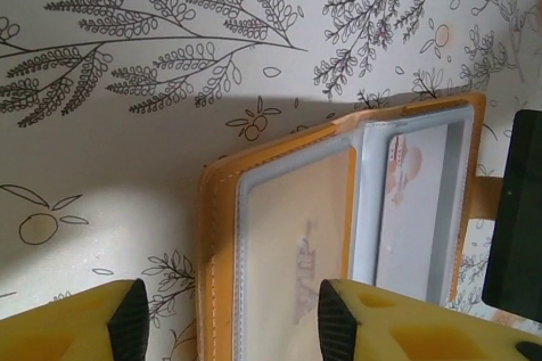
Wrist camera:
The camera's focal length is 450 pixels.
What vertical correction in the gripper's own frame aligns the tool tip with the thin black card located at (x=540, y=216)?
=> Down 3 cm.
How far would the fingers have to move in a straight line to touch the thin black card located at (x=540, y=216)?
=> About 14 cm.
